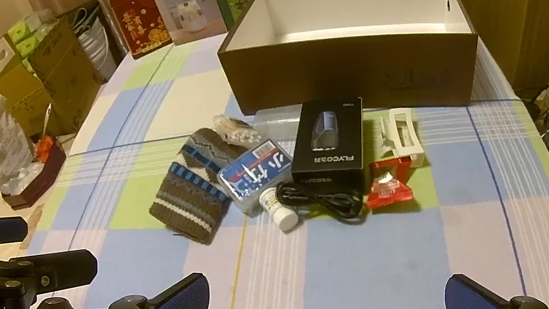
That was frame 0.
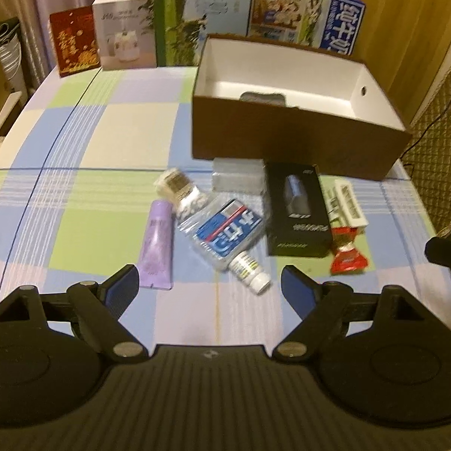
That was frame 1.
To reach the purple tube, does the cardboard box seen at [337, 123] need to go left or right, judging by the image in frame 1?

Left

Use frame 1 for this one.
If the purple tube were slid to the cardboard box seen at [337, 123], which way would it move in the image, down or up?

Up

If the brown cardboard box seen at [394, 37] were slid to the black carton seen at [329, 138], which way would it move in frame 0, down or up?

Down

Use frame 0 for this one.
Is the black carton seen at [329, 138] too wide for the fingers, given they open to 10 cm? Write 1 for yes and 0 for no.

0

